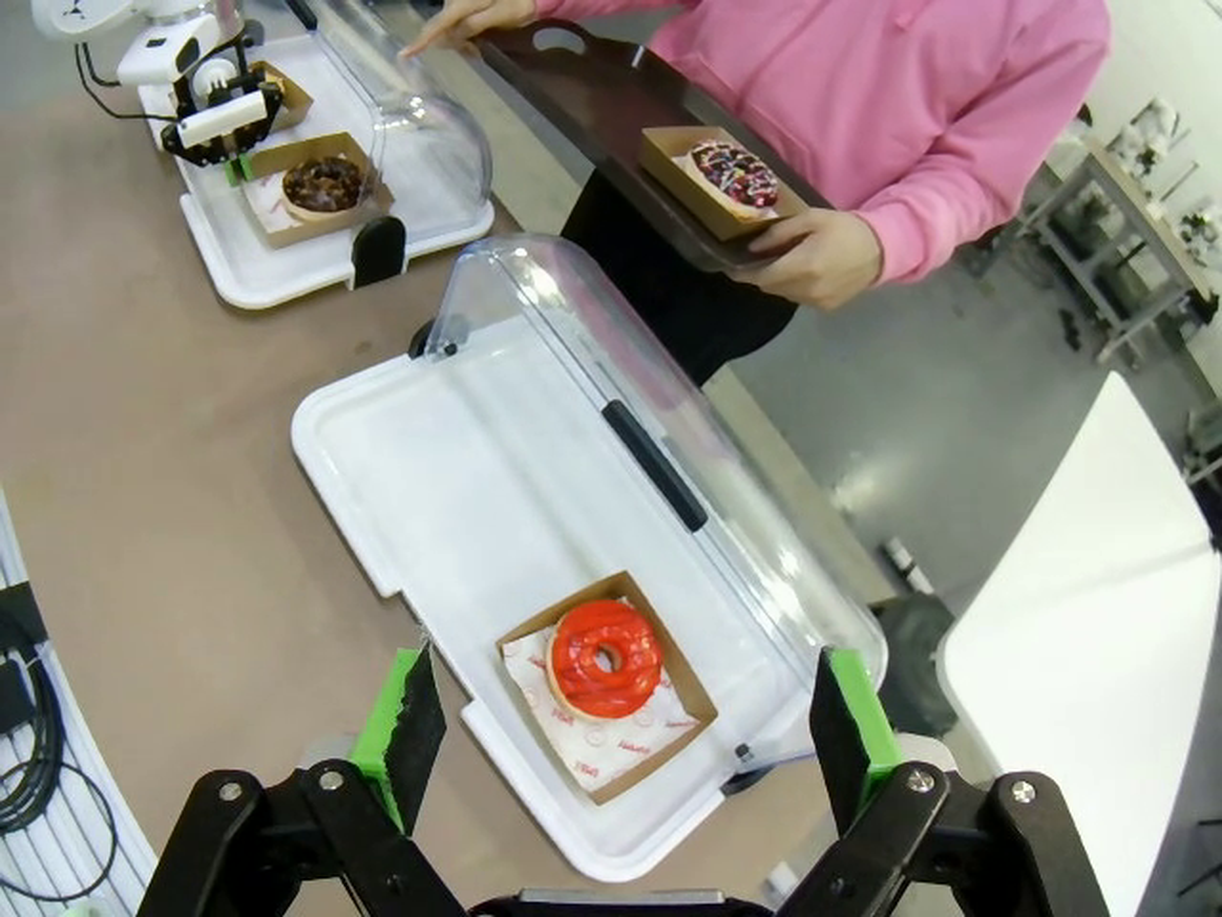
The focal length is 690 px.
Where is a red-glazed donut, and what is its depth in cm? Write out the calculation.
Location: (608, 629)
Endpoints: (605, 600), (605, 717)
Size in pixels = 717 − 600 = 117 px
Physical size ≈ 9.1 cm
Depth = focal length × physical size / size in pixels = 690 × 9.1 / 117 = 53.7 cm
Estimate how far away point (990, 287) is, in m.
3.258
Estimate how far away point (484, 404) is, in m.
0.613
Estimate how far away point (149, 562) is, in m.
0.443
